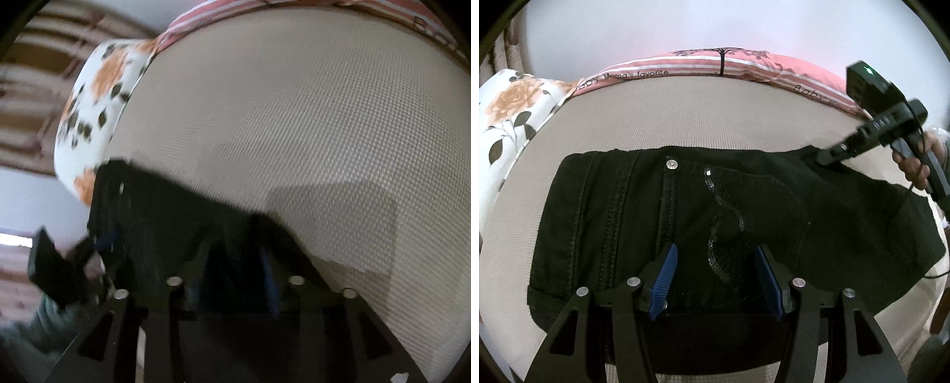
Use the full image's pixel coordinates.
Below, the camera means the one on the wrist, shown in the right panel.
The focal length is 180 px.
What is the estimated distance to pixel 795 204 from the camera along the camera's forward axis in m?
0.153

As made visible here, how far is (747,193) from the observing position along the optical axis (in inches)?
5.98

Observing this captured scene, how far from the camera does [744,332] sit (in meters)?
0.103

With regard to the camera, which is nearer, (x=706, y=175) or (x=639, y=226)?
(x=639, y=226)

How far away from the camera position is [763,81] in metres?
0.358

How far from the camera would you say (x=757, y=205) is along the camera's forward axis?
0.148 m

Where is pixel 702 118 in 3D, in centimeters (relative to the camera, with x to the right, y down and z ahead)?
(-2.0, -13.2, 26.8)

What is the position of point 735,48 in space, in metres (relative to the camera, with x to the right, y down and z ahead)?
(0.051, -0.362, 0.317)

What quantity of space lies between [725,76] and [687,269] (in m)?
0.414

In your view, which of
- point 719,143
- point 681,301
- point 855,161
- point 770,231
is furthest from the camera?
point 855,161

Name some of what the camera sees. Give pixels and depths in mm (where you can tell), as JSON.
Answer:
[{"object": "beige woven mat", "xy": [703, 118], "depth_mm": 268}, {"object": "floral pillow", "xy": [512, 103]}, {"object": "pink striped pillow", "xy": [715, 63], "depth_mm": 318}, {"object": "thin black cable", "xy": [932, 276]}]

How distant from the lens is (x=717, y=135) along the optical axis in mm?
251

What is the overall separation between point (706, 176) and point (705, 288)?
90mm

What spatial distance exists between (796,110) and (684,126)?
0.804 ft

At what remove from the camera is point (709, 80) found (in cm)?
34.1

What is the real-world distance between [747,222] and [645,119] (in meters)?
0.237

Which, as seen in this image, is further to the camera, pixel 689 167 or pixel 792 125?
pixel 792 125

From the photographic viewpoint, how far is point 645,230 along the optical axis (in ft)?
0.409
